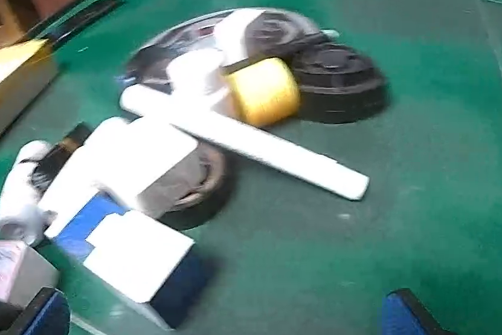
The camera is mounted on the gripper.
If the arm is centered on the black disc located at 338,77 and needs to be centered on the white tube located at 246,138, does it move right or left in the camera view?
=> left
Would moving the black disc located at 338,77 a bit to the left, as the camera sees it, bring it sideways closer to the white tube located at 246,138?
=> yes
